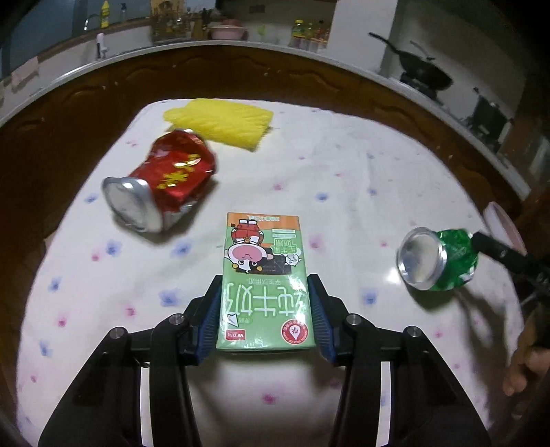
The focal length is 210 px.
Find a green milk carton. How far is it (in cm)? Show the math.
Location: (264, 282)
Opposite edges: (222, 281), (307, 284)
Size in the image = sqrt((307 - 222)**2 + (284 - 281)**2) = 85 px
Physical size ~ 4.5 cm
Depth = focal length * physical size / size in the image = 210 * 4.5 / 85 = 11.1 cm
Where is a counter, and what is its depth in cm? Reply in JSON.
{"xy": [241, 62], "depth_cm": 95.8}
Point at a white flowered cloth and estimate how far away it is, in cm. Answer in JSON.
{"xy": [344, 179], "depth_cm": 23.8}
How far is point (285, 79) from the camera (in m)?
0.890
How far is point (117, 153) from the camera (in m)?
0.215
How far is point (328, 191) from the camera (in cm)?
21.8
